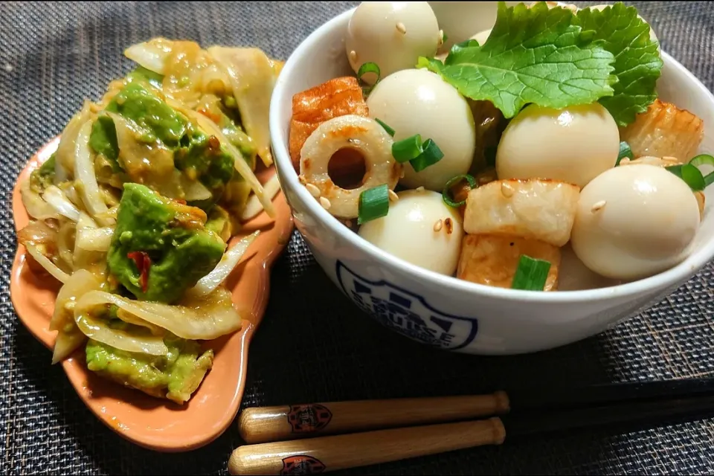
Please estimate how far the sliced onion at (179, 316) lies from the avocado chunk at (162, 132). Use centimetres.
5.2

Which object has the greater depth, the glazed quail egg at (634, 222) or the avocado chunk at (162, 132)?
avocado chunk

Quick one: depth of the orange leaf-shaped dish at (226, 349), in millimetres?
207

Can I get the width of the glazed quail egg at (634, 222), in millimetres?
25

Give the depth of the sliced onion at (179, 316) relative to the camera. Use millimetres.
205

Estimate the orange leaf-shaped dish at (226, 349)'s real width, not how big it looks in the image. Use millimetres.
81

